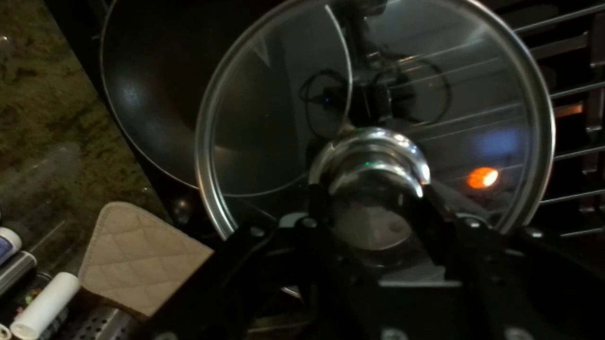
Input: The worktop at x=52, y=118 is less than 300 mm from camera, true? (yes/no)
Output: no
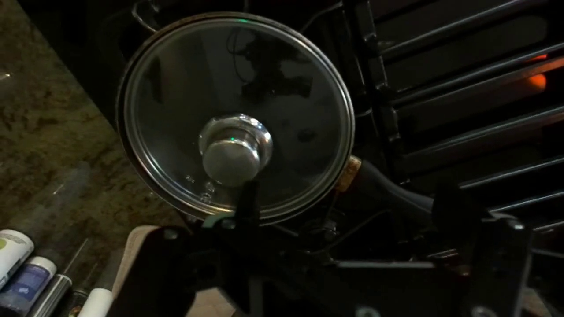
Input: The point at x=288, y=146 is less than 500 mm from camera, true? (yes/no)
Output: yes
